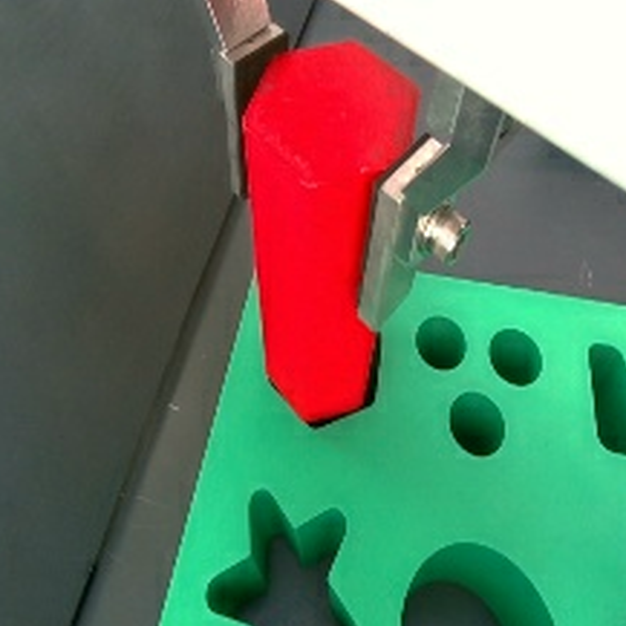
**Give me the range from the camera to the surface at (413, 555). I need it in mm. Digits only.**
168

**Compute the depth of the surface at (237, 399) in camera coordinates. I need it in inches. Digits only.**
7.9

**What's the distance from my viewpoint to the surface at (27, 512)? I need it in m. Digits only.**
0.198

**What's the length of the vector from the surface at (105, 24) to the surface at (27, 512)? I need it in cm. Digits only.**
21.6

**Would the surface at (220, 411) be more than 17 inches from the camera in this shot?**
No.

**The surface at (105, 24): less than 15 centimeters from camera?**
No.

